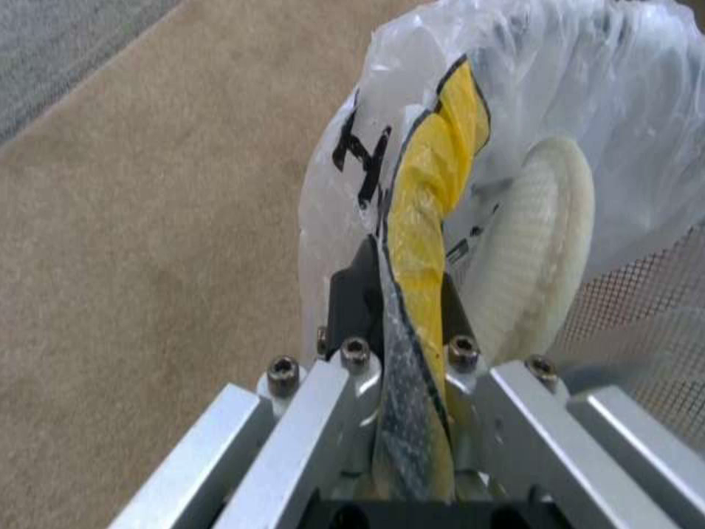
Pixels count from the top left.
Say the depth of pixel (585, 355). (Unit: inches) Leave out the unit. 8.8
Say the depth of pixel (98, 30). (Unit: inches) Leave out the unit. 20.3
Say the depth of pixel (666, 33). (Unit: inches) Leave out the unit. 5.5
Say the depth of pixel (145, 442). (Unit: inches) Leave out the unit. 12.9
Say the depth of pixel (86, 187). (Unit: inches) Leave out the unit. 16.2
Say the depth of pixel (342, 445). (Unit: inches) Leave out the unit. 3.3
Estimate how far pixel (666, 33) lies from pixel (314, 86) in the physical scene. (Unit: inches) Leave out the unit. 18.9
